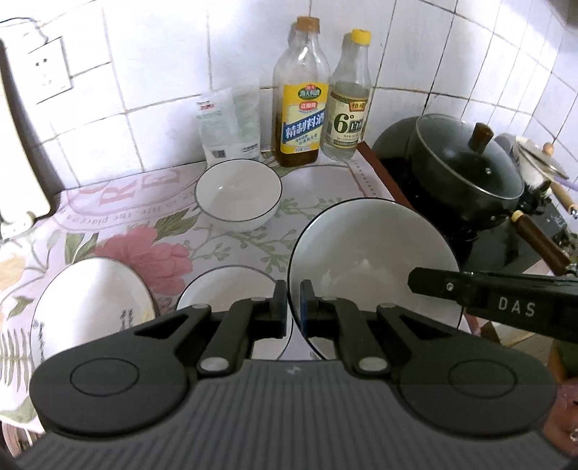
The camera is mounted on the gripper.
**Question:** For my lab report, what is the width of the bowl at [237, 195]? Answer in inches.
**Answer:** About 4.6 in

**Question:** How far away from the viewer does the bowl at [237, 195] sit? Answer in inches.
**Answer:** About 15.8 in

